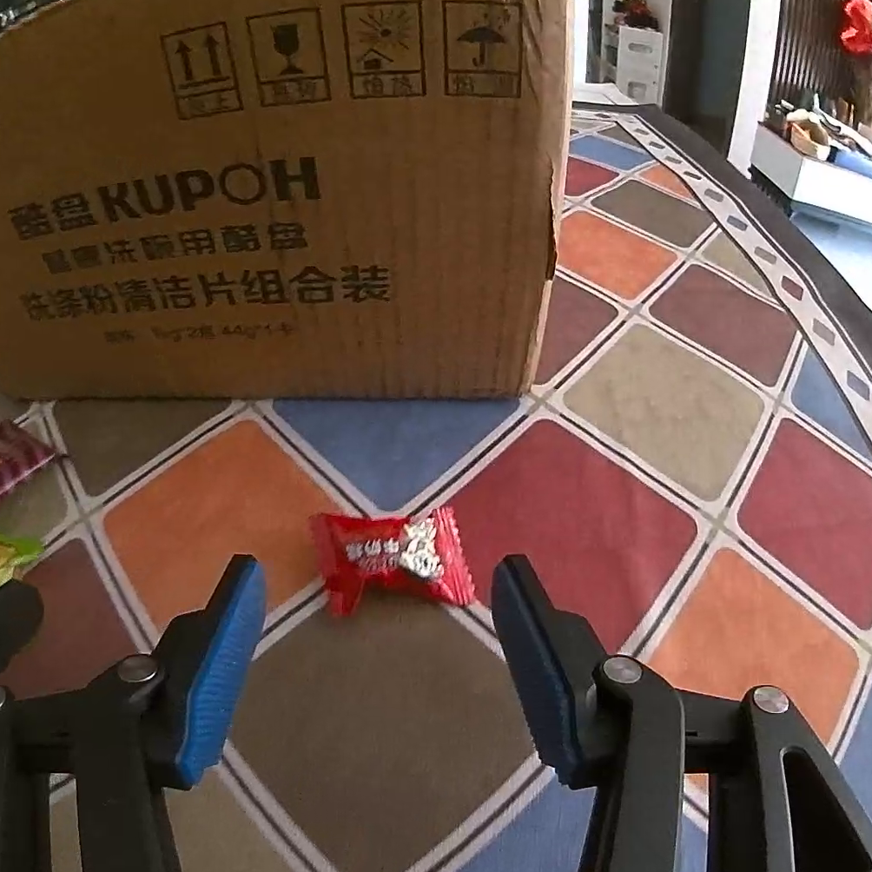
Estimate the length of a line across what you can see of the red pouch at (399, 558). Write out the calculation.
Physical size ≈ 3.9 cm
Endpoints: (320, 565), (463, 554)
Apparent size = √((463 − 320)² + (565 − 554)²) = 143 px
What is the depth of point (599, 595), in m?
0.134
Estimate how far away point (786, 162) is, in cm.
147.7
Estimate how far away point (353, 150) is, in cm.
11.5
